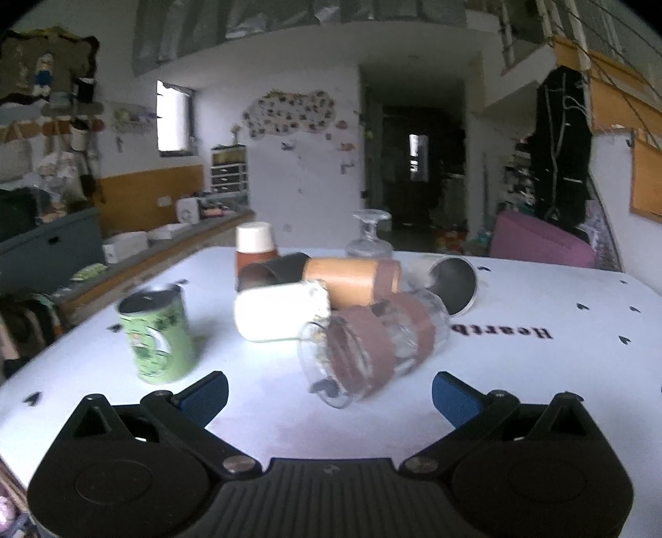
Operator: Checking: how far is the spot at [499, 333] from my camera right now?
Robot: Roughly 35.1 centimeters from the viewpoint.
Operator: Please estimate how far the spot at [576, 236] lies from the spot at [145, 134].
Robot: It comes to 291.7 centimeters.
Operator: Estimate the true distance between the spot at [470, 437] and the spot at [388, 169].
Robot: approx 445.2 centimeters
